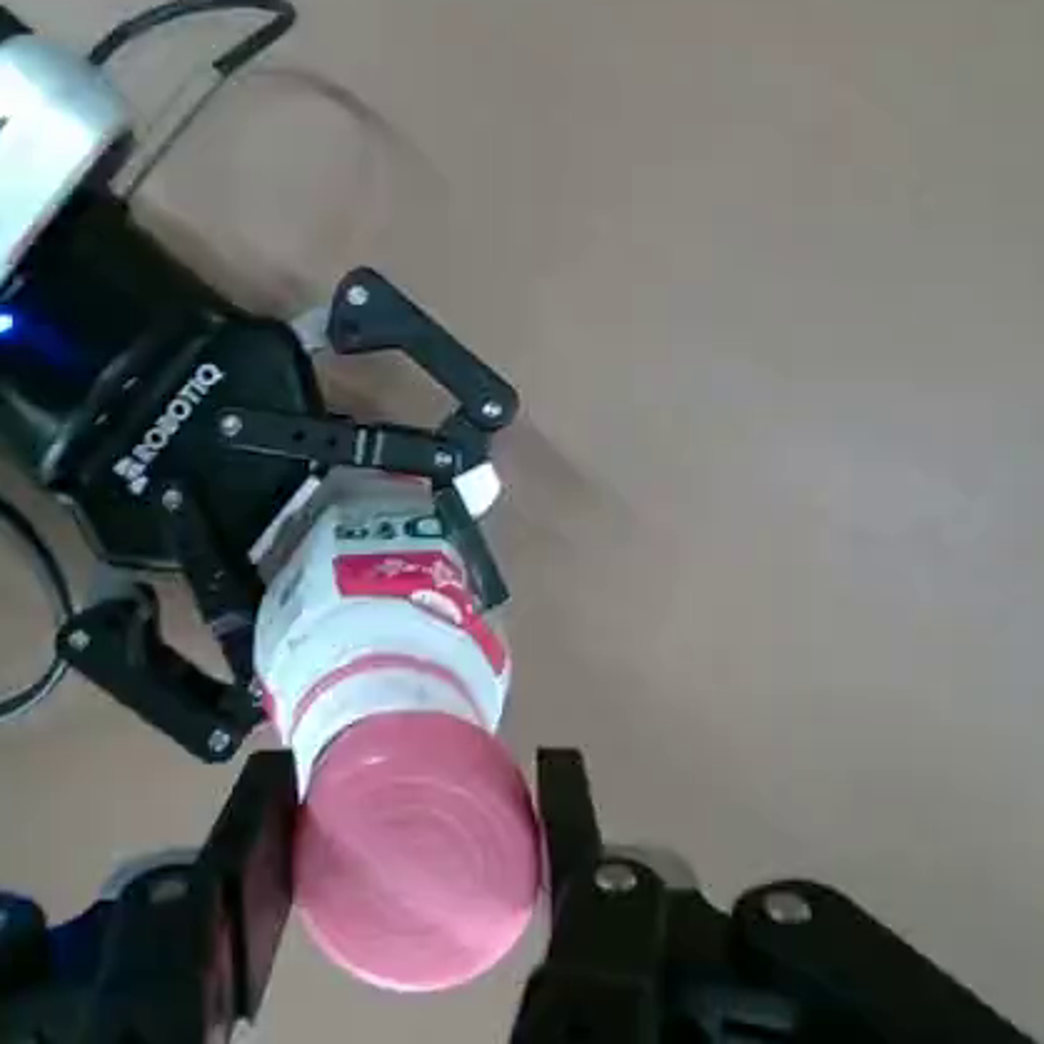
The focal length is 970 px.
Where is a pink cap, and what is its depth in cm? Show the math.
Location: (418, 832)
Opposite edges: (417, 713), (417, 990)
Size in pixels = 990 - 713 = 277 px
Physical size ~ 3.8 cm
Depth = focal length * physical size / size in pixels = 970 * 3.8 / 277 = 13.3 cm
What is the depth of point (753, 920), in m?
0.100
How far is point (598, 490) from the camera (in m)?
0.373
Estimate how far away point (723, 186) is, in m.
0.366
